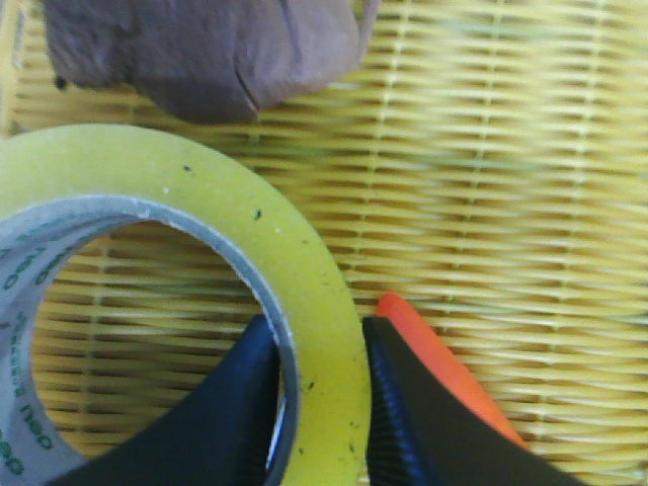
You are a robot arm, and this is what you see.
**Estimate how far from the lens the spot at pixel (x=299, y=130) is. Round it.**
16 centimeters.

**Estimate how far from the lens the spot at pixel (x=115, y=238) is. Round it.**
16 centimeters.

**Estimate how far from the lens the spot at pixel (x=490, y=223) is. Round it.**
16 centimeters.

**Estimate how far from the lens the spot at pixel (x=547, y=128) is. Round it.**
16 centimeters.

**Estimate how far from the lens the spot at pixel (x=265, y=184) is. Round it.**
9 centimeters.

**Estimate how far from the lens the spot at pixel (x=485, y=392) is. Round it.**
14 centimeters.

